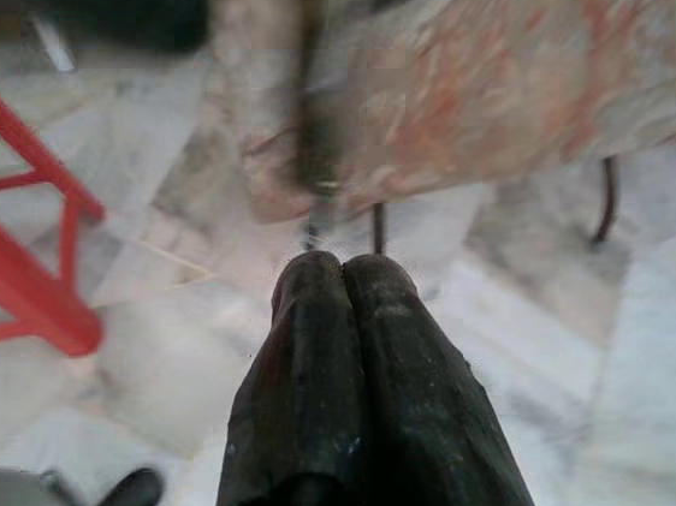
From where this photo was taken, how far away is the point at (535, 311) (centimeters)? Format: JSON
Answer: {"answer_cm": 88.9}
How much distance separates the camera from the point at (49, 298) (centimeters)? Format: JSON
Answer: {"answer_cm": 74.5}
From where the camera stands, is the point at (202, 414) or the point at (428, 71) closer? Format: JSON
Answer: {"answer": "point at (428, 71)"}
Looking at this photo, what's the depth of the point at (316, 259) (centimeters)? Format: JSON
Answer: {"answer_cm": 8.9}
